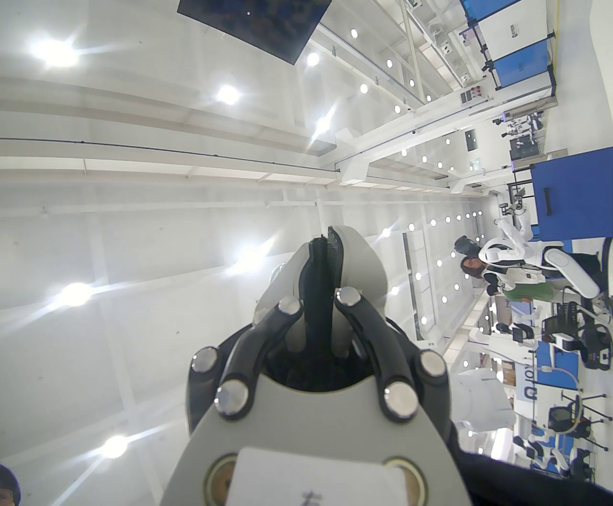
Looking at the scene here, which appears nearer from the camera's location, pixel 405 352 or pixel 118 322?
pixel 405 352

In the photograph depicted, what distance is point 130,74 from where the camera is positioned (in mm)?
2601

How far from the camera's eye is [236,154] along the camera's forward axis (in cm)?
368.7

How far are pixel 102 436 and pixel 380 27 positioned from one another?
7977mm

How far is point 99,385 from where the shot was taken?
2.21 metres

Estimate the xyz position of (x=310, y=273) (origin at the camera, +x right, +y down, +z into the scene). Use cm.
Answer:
(-0.1, 1.6, 11.0)

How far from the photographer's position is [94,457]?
6.350 ft

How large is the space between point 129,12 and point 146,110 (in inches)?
50.88

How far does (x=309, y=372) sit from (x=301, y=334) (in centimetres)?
1.6

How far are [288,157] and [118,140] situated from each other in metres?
2.65

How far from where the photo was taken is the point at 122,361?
7.807 ft

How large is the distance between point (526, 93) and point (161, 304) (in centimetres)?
663.6

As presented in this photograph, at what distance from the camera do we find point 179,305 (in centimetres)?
285.4

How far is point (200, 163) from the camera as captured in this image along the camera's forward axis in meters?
2.97

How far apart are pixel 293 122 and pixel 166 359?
13.818 feet

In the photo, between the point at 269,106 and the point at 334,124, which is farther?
the point at 334,124

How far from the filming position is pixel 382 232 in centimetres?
566.4

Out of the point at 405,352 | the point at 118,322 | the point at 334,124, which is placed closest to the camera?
the point at 405,352

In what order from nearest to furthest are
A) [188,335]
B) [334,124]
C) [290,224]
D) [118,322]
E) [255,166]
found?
[118,322]
[188,335]
[255,166]
[290,224]
[334,124]

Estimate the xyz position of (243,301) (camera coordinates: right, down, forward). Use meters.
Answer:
(-1.036, 0.917, 3.380)

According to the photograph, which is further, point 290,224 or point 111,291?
point 290,224

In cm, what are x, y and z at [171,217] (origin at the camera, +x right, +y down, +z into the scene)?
(-190.3, -30.7, 298.4)

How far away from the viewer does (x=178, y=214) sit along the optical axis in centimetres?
304.6
